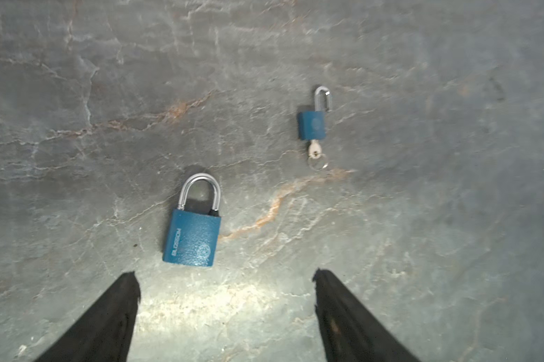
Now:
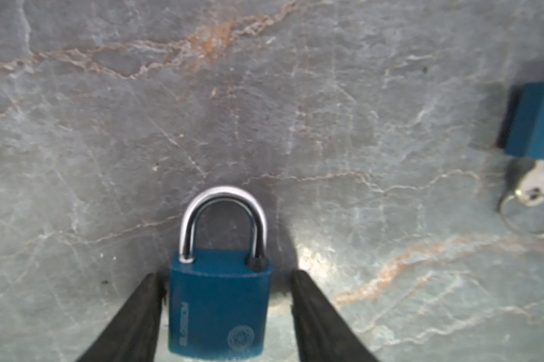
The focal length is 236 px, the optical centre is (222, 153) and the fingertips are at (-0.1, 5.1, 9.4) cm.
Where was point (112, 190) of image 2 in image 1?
[136, 188]
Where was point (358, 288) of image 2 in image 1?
[265, 214]
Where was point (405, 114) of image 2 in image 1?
[262, 130]
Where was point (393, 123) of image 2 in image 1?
[259, 134]
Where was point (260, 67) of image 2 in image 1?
[201, 119]
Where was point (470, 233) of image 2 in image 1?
[302, 176]
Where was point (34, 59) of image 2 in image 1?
[92, 127]
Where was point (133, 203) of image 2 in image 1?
[148, 193]
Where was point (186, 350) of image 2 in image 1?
[175, 258]
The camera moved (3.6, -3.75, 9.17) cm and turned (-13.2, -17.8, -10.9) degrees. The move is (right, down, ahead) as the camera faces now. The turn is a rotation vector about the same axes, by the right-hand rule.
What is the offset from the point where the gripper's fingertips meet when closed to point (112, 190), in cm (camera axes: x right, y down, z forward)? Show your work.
Same point in image 1: (136, 188)
Lens distortion: small
Without the rotation = (136, 188) rotated by (13.2, 17.8, 10.9) degrees = (213, 124)
Disparity in x = 213 - 112 = 101 px
Pixels from centre = 213 - 222 = -9 px
Depth = (focal length * move right - pixels from centre * move ahead) / disparity = (236 * 3.6 - (-9) * 9.17) / 101 = (849.6 - (-82.53)) / 101 = 932.13 / 101 = 9.2 cm
Right of the camera = (x - centre x) * depth / focal length = (112 - 222) * 9.2 / 236 = -4.3 cm
Down from the camera = (y - centre y) * depth / focal length = (190 - 153) * 9.2 / 236 = 1.4 cm
From the fingertips = (right, down, depth) - fingertips = (-4.3, 1.4, 9.2) - (-0.1, 5.1, 9.4) = (-4.2, -3.7, -0.2) cm
Between the fingers? no
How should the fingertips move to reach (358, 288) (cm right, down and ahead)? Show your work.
Same point in image 1: (265, 214)
Lens distortion: small
Without the rotation = (265, 214) rotated by (13.2, 17.8, 10.9) degrees = (336, 176)
Disparity in y = 176 - 288 = -112 px
Pixels from centre = 176 - 153 = 23 px
Depth = (focal length * move down - pixels from centre * move ahead) / disparity = (236 * (-3.75) - 23 * 9.17) / (-112) = (-885 - 210.91) / (-112) = -1095.91 / (-112) = 9.8 cm
Right of the camera ≈ 5.7 cm
Down from the camera ≈ 5.3 cm
From the fingertips = (right, down, depth) - fingertips = (5.7, 5.3, 9.8) - (-0.1, 5.1, 9.4) = (5.8, 0.2, 0.4) cm
Between the fingers? no
